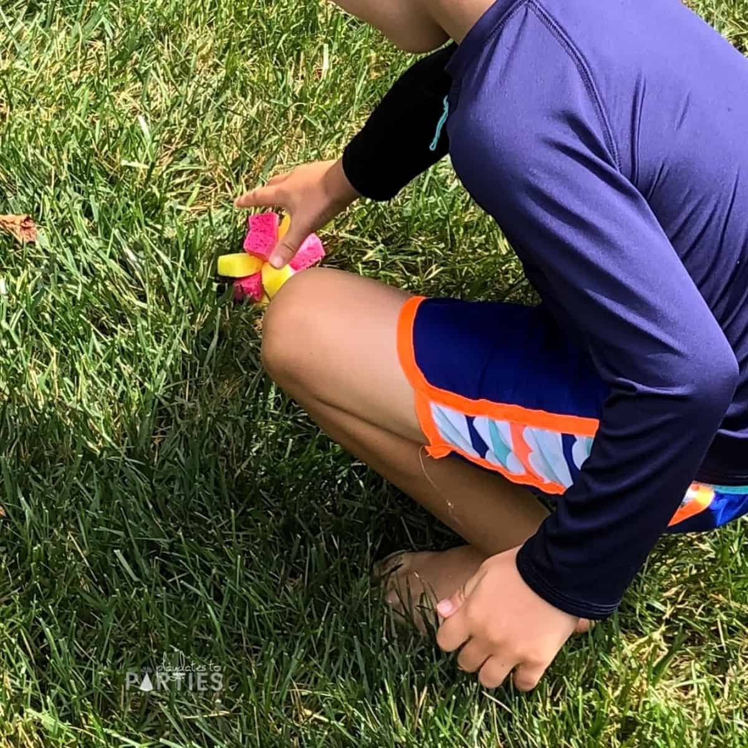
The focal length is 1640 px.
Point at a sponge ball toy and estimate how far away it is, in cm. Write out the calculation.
Location: (258, 258)
Edges: (233, 283), (315, 234)
Apparent size = √((315 − 233)² + (283 − 234)²) = 96 px
Physical size ≈ 7.5 cm
Depth = focal length × physical size ÷ apparent size = 1640 × 7.5 ÷ 96 = 128.1 cm
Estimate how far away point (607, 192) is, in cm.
91.1
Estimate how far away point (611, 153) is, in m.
0.924
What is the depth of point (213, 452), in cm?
119.6
